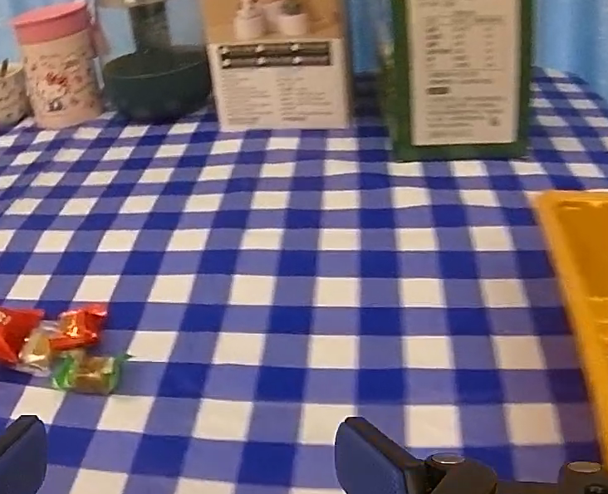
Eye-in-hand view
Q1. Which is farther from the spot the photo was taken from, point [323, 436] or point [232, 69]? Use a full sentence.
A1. Measured from the camera, the farther of point [323, 436] and point [232, 69] is point [232, 69].

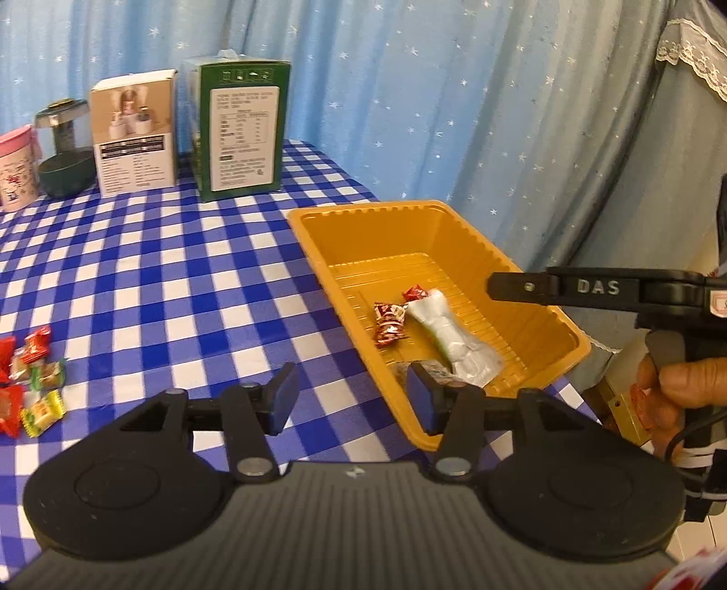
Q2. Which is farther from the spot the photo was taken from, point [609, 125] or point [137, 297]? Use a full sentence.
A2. Measured from the camera, the farther of point [609, 125] and point [137, 297] is point [609, 125].

